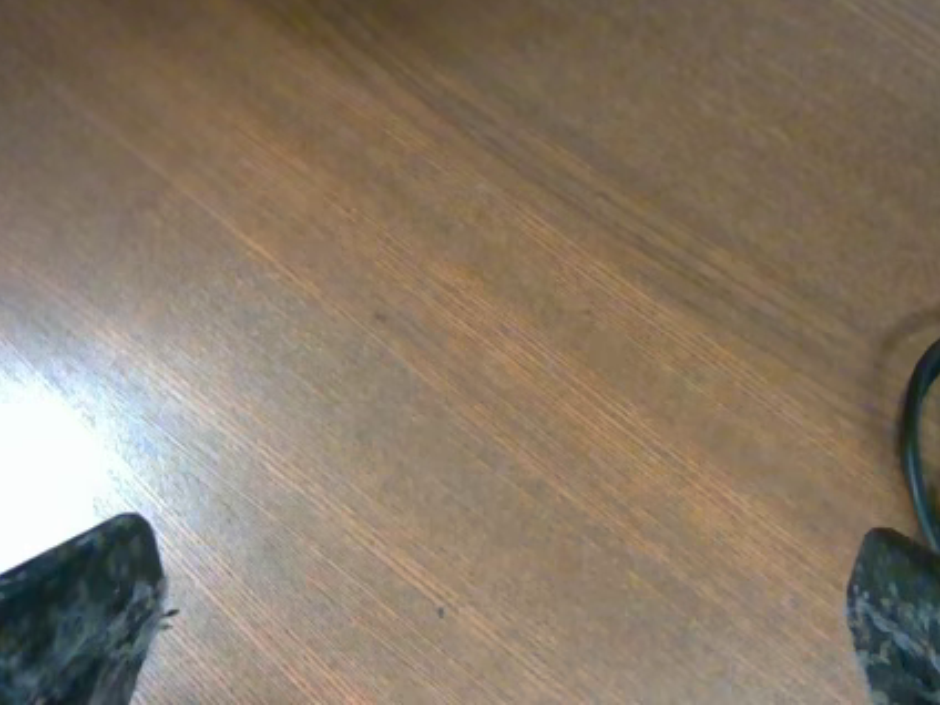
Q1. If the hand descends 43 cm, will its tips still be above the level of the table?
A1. nope

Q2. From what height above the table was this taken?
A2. 32.7 cm

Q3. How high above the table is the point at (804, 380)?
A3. 0.0 cm

